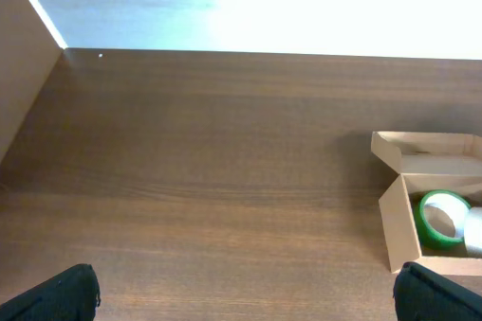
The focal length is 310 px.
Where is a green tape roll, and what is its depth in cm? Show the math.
Position in the image: (446, 200)
Edge pixels: (442, 190), (442, 248)
Span in pixels = 248 − 190 = 58 px
Real span ≈ 9.7 cm
Depth = focal length × real span ÷ span in pixels = 310 × 9.7 ÷ 58 = 51.8 cm
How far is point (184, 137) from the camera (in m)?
0.649
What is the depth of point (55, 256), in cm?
52.6
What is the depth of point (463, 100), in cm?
69.0
